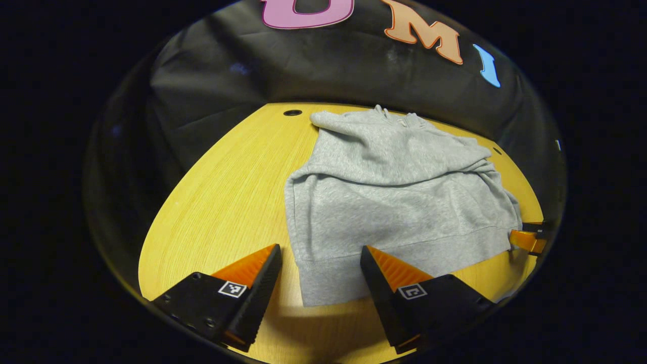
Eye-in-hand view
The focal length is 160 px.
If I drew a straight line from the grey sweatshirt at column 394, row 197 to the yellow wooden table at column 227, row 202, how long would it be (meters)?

About 0.218 meters

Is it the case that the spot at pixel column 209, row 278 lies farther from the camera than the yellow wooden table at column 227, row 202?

No

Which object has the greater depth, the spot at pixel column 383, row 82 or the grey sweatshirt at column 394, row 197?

The spot at pixel column 383, row 82

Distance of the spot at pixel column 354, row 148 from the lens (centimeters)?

About 24.6 centimeters

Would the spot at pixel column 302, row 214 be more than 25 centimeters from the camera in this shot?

No

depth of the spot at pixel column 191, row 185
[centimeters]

About 21.2 centimeters

